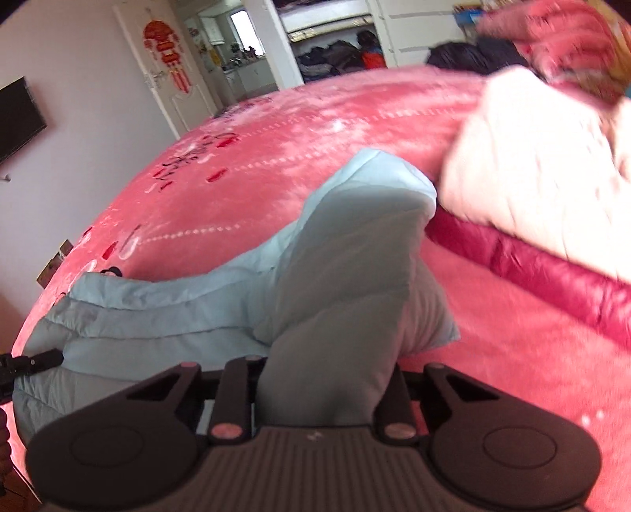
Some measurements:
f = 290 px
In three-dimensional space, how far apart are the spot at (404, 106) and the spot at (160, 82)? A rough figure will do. Approx. 2.46 m.
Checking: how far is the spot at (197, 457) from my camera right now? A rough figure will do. Approx. 0.05 m.
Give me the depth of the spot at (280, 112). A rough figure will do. Approx. 0.77 m.
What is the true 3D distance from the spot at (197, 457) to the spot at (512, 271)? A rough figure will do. Approx. 0.22 m.
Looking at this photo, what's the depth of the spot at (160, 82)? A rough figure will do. Approx. 1.87 m.
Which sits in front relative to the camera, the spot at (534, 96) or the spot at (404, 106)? The spot at (534, 96).
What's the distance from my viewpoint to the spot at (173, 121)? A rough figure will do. Approx. 2.10 m.
